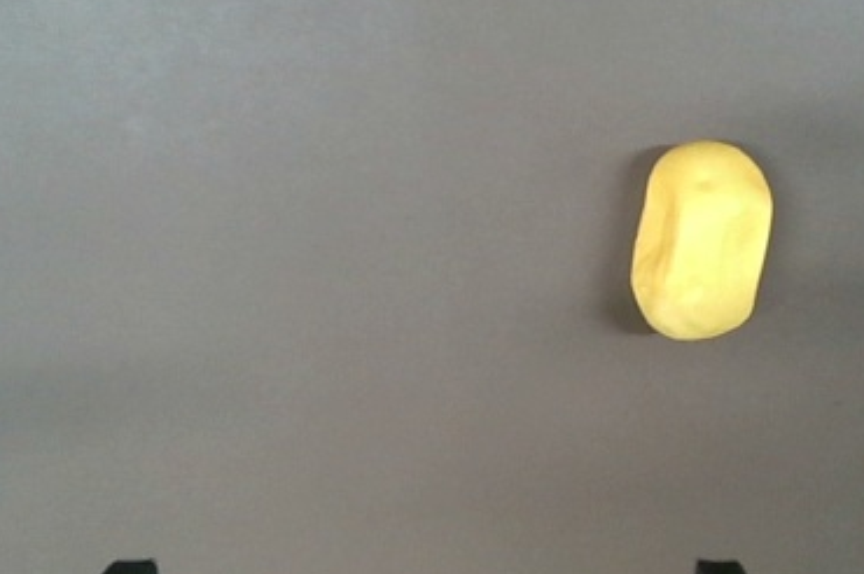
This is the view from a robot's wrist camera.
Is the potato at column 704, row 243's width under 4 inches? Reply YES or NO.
YES

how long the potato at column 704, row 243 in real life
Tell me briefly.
3.7 inches, roughly.

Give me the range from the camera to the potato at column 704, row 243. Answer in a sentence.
I'd estimate 16.4 inches.

